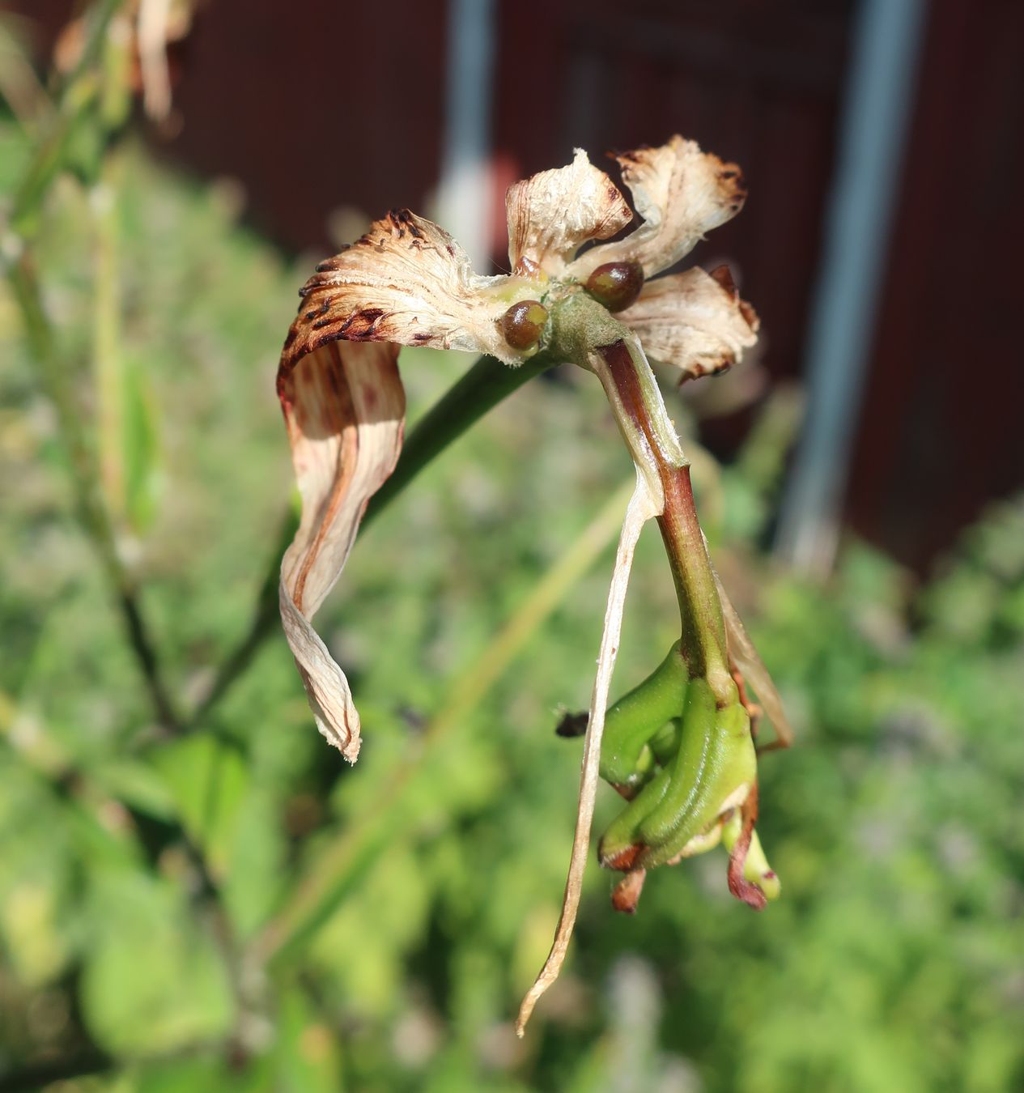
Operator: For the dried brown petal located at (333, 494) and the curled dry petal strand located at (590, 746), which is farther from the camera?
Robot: dried brown petal
